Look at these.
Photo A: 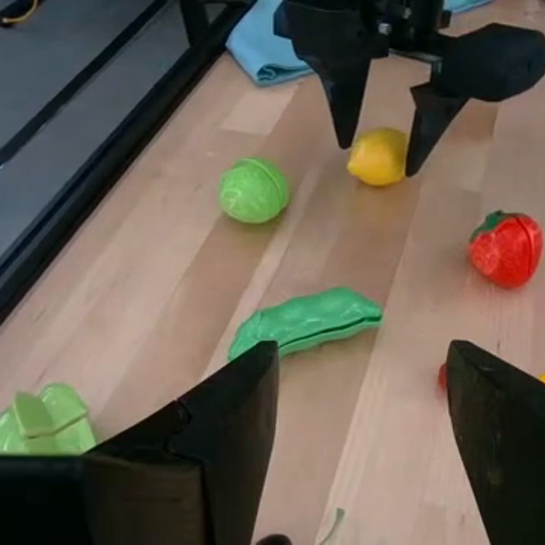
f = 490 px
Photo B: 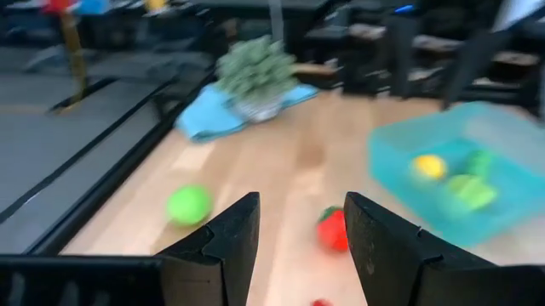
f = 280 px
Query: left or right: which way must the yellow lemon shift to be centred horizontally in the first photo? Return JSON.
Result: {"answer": "left"}
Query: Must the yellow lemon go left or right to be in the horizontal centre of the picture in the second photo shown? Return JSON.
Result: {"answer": "left"}
